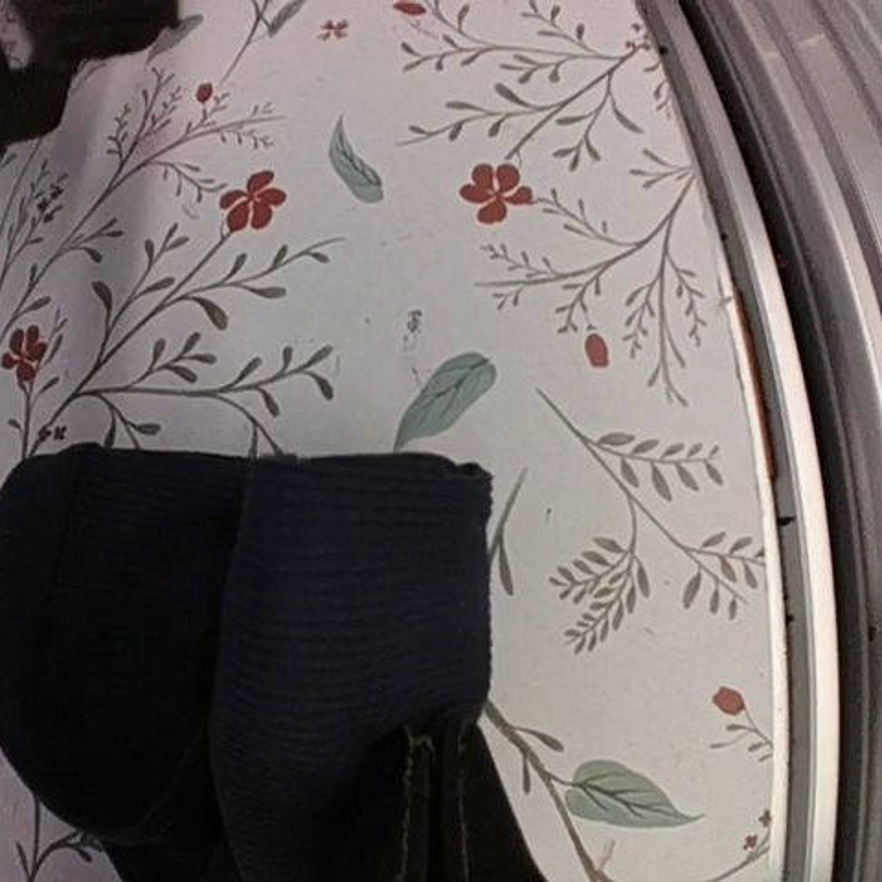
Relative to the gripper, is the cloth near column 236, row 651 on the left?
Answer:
yep
